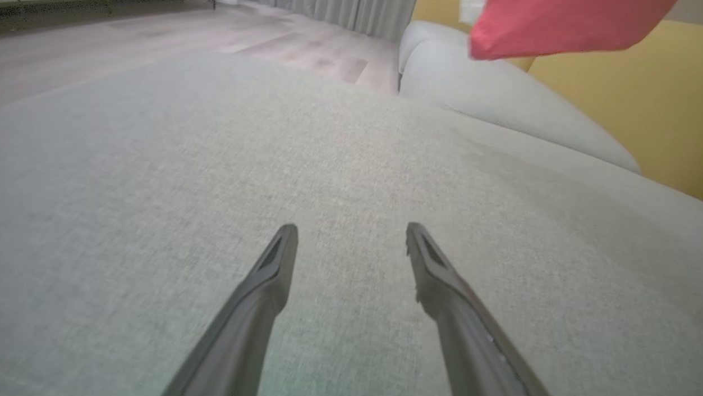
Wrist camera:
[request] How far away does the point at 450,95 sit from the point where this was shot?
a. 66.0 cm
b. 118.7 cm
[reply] a
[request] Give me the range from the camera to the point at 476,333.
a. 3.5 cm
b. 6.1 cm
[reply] b
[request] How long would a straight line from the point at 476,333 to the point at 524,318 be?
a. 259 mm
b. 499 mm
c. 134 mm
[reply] c
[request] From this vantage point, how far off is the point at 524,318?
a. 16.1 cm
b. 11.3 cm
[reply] a
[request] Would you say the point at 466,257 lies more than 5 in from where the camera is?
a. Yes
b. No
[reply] a
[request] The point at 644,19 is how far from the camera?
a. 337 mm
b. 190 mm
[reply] b
